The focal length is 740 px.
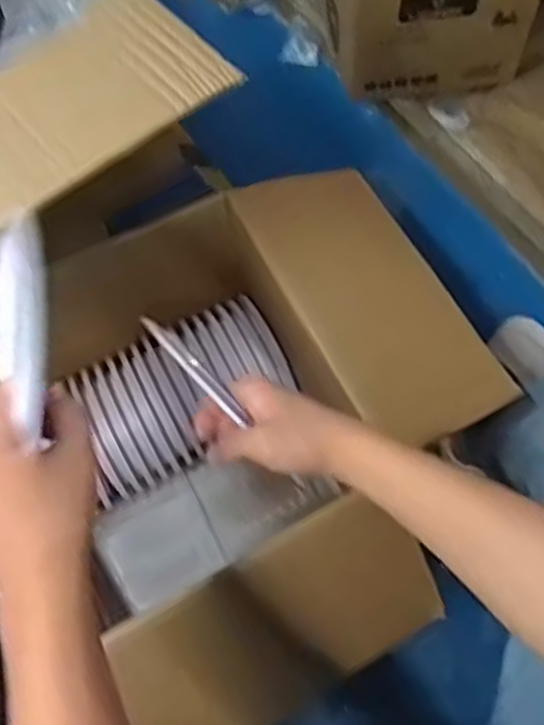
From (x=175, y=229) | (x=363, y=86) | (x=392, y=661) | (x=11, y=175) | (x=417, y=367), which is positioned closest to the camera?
(x=11, y=175)

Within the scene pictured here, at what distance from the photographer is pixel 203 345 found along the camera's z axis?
1071 mm

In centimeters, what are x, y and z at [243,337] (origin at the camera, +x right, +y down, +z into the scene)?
(-4.1, -3.8, 107.6)

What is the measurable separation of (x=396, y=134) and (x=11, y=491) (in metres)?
1.192

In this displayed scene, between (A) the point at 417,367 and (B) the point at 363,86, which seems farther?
(B) the point at 363,86

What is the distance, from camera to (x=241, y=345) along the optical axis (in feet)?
3.516

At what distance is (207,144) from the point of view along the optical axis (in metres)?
1.518

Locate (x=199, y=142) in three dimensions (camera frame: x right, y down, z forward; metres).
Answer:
(-0.154, -0.464, 1.515)

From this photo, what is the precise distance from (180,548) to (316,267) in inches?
20.31

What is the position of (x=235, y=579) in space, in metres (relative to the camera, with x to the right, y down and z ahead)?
(-0.034, 0.208, 0.746)

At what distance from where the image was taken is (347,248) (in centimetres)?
87.7

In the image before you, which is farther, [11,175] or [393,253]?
[393,253]

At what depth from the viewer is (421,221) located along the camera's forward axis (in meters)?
1.382

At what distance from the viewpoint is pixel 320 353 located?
2.777ft

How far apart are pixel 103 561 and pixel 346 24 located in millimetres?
966

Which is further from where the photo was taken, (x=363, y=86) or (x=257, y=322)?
(x=363, y=86)

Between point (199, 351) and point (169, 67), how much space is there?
1.464ft

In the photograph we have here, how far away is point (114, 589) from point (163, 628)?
1.403 feet

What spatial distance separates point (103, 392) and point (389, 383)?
42.0cm

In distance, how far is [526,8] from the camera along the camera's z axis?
3.880 ft

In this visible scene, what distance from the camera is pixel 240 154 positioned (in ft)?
4.972

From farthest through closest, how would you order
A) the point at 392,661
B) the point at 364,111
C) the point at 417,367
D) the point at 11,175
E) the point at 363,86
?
1. the point at 364,111
2. the point at 363,86
3. the point at 392,661
4. the point at 417,367
5. the point at 11,175

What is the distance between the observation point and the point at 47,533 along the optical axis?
44.1cm
